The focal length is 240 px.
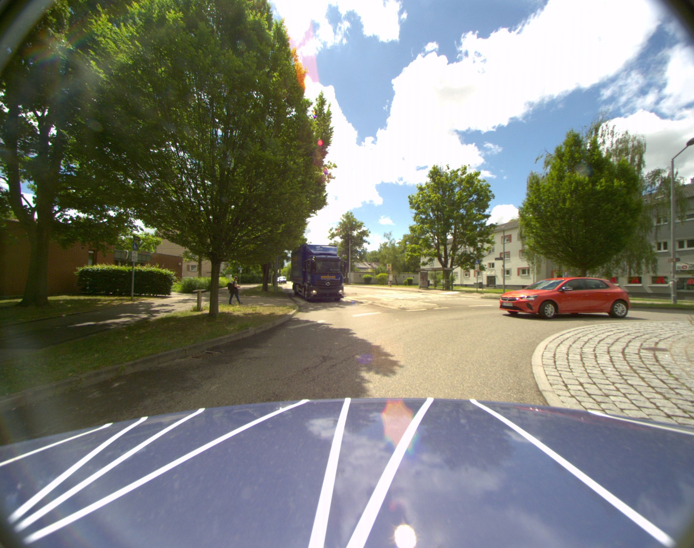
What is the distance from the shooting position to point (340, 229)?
5169cm

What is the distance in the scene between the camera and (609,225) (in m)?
13.1

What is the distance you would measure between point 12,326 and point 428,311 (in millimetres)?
14884

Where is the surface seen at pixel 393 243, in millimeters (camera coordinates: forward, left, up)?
(53432, -9944, 7256)

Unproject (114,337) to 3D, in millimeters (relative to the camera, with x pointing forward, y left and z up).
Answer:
(6346, 6076, -1565)

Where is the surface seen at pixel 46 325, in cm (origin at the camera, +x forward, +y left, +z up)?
(717, 889, -143)

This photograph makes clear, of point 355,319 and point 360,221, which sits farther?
point 360,221

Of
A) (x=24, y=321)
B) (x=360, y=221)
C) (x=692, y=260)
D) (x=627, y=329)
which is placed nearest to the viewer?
(x=627, y=329)

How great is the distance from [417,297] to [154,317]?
1710cm

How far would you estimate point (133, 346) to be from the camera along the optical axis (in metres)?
5.61

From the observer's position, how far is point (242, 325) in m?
7.79

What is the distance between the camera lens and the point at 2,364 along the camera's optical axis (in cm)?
431

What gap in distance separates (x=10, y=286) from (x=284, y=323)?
14557mm

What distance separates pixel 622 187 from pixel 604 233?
237 cm

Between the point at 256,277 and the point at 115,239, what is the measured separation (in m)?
39.8

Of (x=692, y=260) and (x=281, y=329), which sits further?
(x=692, y=260)

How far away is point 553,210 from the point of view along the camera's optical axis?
14.3 m

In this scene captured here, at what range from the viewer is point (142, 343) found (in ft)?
19.1

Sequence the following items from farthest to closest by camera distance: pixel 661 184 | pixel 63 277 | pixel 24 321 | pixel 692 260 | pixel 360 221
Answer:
pixel 360 221, pixel 692 260, pixel 661 184, pixel 63 277, pixel 24 321

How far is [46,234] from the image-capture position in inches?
370

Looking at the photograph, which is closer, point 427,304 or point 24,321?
point 24,321

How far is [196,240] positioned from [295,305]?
8.61 m

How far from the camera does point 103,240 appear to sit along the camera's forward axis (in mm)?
10275
